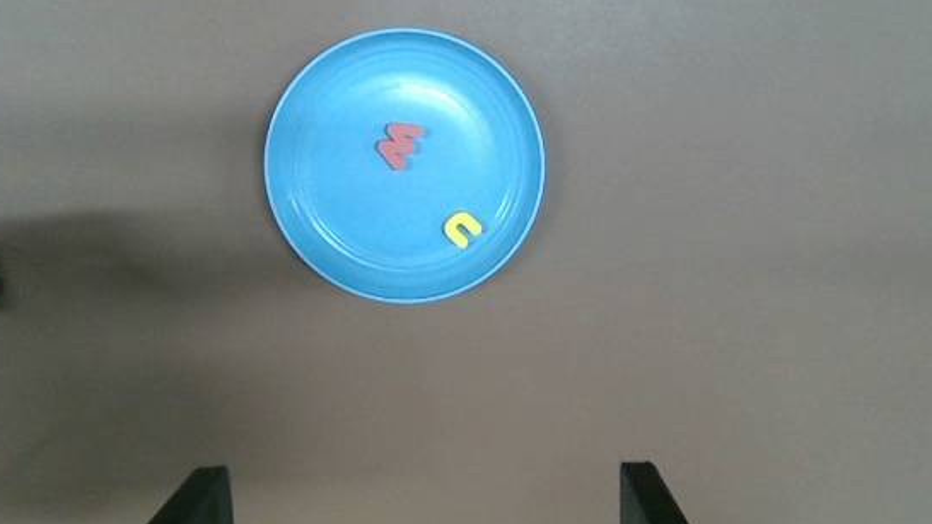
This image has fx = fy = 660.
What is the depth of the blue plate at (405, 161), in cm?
46.8
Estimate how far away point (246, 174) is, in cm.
48.5
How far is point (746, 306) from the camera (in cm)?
54.6
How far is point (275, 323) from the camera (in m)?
0.518
